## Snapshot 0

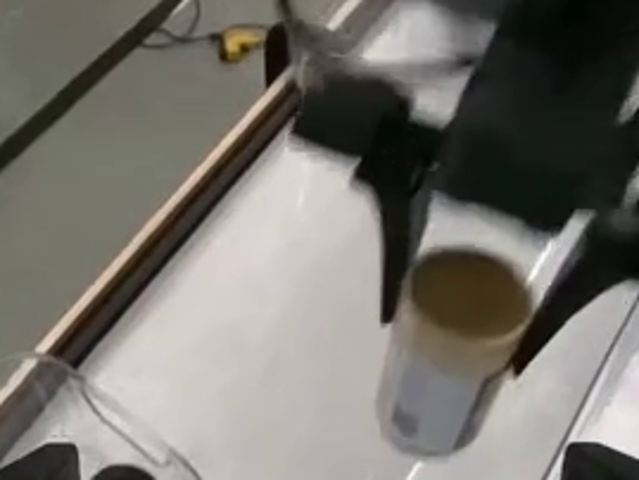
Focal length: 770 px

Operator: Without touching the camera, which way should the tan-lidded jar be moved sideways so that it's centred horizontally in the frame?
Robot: Left
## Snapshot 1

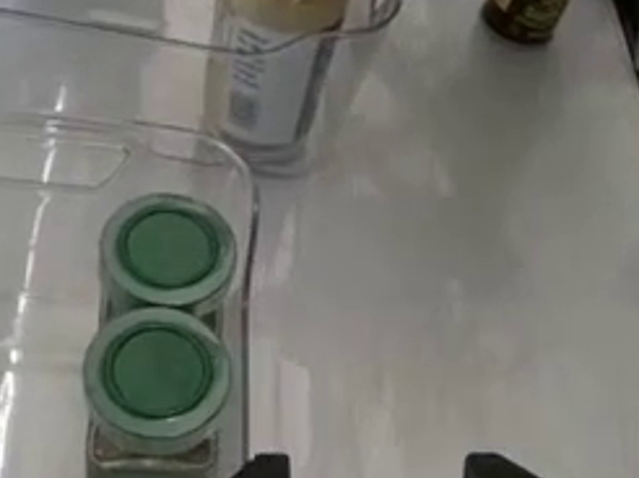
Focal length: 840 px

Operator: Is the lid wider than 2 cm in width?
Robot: Yes
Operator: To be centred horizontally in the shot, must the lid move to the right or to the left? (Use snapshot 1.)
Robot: Right
